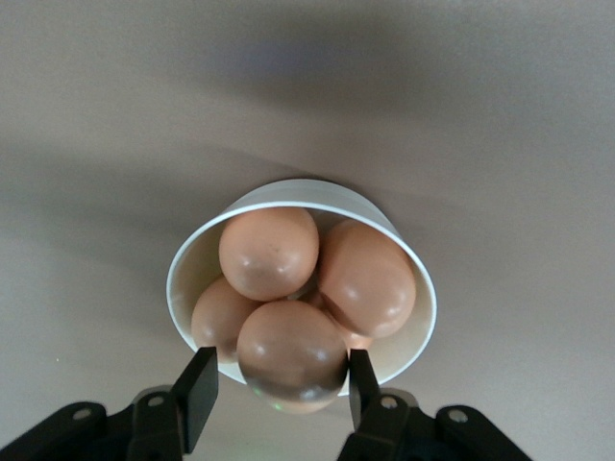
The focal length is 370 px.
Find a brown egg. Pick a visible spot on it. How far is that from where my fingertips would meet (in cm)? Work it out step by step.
Where the fingertips would meet: at (285, 367), depth ≈ 16.4 cm
Brown egg: at (267, 244), depth ≈ 14.3 cm
Forward = object depth − fingertip depth = 14.3 − 16.4 = -2.1 cm
Right of the fingertips ≈ -0.5 cm
Down from the fingertips ≈ -5.5 cm
Straight-line distance = √(forward² + right² + down²) = √((-2.1)² + (-0.5)² + (-5.5)²) = 5.9 cm
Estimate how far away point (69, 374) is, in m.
0.28
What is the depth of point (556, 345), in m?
0.23
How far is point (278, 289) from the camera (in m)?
0.15
